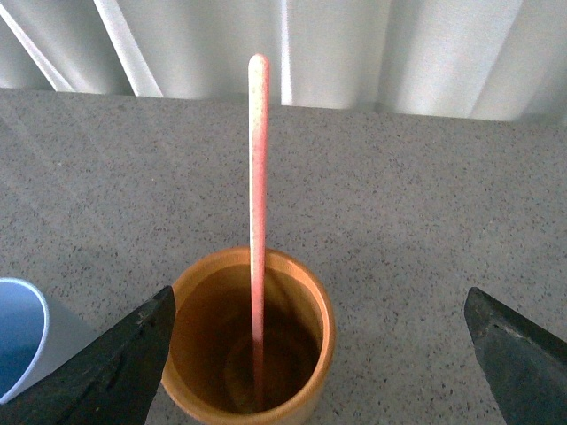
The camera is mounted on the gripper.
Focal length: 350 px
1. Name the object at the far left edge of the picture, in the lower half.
It is a blue cup, only partly in view.
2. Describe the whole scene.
An orange-brown cup stands on a speckled dark grey surface with a thin pink stick upright inside it. Part of a blue cup shows at the left edge, and dark gripper fingers reach in from both sides. A pale, curtain-like backdrop runs along the top.
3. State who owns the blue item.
I can't tell who owns it from the photo.
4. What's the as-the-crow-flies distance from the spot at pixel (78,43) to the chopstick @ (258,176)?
41.0 cm
